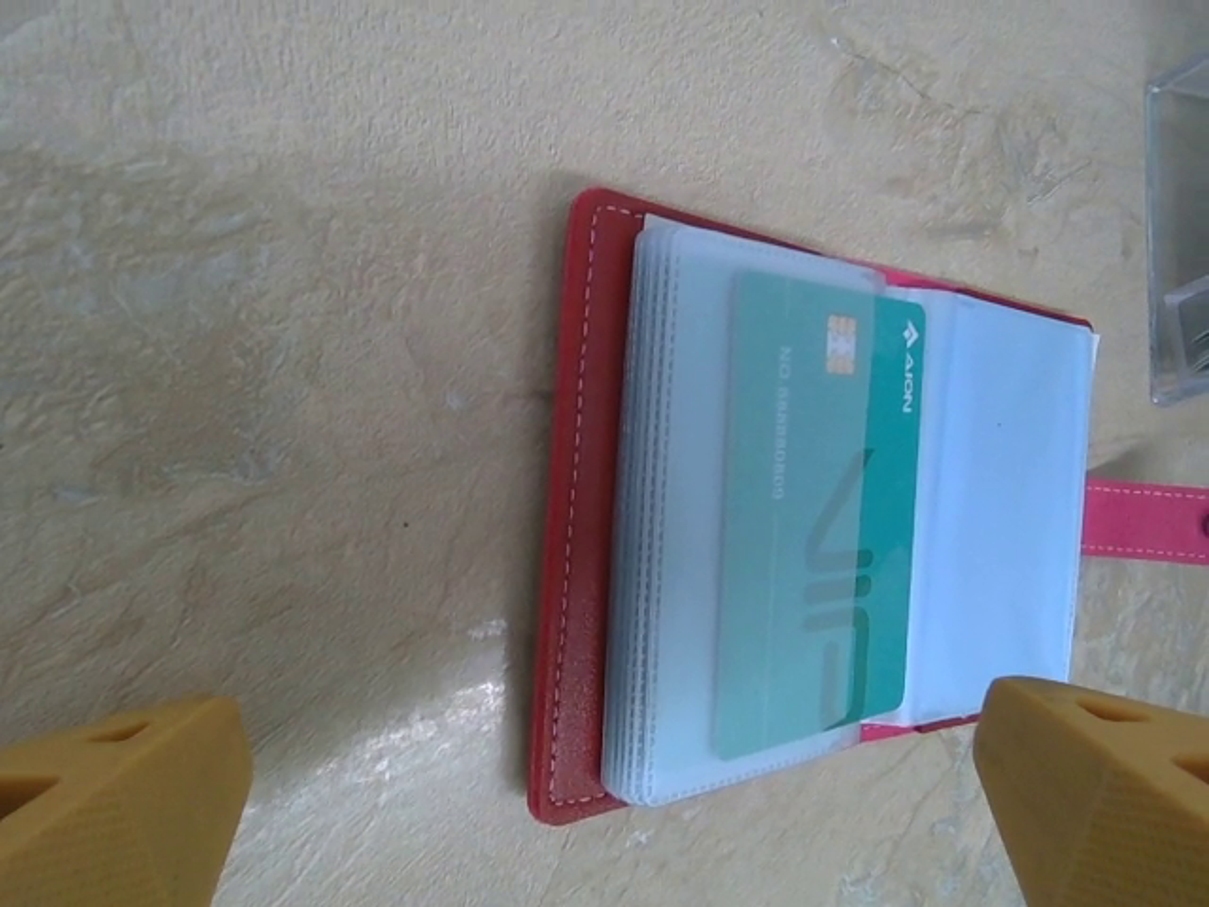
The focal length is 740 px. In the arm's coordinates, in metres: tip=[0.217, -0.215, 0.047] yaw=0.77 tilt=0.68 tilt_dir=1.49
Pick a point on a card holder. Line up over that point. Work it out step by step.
Card holder: at (577, 569)
Where the gripper would land: (499, 650)
Error right in the image ~ 0.010 m
Error up in the image ~ 0.014 m
Image right, in the arm's axes = (cos(yaw), sin(yaw)) = (cos(0.77), sin(0.77)) = (0.718, 0.696)
Image up, in the arm's axes = (-sin(yaw), cos(yaw)) = (-0.696, 0.718)
Move = error right * image right + error up * image up = 0.010 * (0.718, 0.696) + 0.014 * (-0.696, 0.718) = (-0.003, 0.017) m
New position = tip + move = (0.217, -0.215) + (-0.003, 0.017) = (0.214, -0.198) m
Length of the move = sqrt((-0.003)**2 + 0.017**2) = 0.017 m
Already lined up (within 0.02 m)? 0.017 < 0.02, so yes
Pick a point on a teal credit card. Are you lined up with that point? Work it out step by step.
Teal credit card: at (822, 513)
Where the gripper would land: (499, 650)
Error right in the image ~ 0.058 m
Error up in the image ~ 0.021 m
Image right, in the arm's axes = (cos(yaw), sin(yaw)) = (cos(0.77), sin(0.77)) = (0.718, 0.696)
Image up, in the arm's axes = (-sin(yaw), cos(yaw)) = (-0.696, 0.718)
Move = error right * image right + error up * image up = 0.058 * (0.718, 0.696) + 0.021 * (-0.696, 0.718) = (0.027, 0.055) m
New position = tip + move = (0.217, -0.215) + (0.027, 0.055) = (0.244, -0.160) m
Length of the move = sqrt(0.027**2 + 0.055**2) = 0.061 m
Lined up (within 0.02 m)? 0.061 >= 0.02, so no
